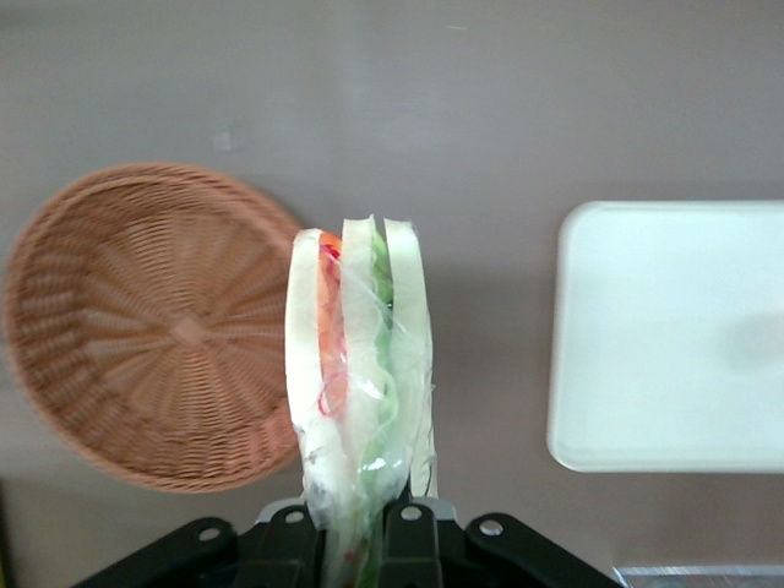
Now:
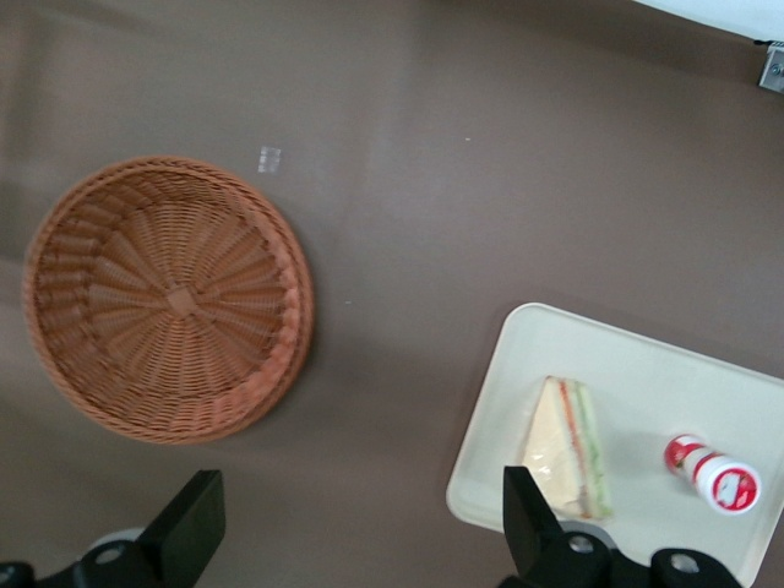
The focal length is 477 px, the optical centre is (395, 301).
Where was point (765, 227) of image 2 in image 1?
out of view
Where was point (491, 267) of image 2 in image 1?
[529, 177]
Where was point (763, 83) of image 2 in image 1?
out of view
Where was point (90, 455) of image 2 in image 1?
[156, 516]
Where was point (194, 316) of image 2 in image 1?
[210, 342]
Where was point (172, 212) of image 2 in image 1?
[141, 233]
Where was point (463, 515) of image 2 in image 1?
[573, 463]
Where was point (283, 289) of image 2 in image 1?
hidden
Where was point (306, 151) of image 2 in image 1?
[267, 109]
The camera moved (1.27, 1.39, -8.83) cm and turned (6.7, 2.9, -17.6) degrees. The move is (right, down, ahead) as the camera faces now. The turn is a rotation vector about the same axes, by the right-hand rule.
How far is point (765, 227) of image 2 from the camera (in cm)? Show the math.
In image 1: out of view, so can't triangulate
Depth ~ 53.1 cm
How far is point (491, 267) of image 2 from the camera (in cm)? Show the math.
In image 1: (529, 177)
Lens distortion: small
Corrected for the turn = (529, 177) rotated by (-6.7, -2.9, 17.6) degrees = (523, 276)
Shift in x = 523 - 491 = 32 px
Pixels from centre = 523 - 395 = 128 px
Depth = (focal length * move right - pixels from centre * move ahead) / shift = (477 * 1.27 - 128 * (-8.83)) / 32 = (605.79 - (-1130.24)) / 32 = 1736.03 / 32 = 54.3 cm
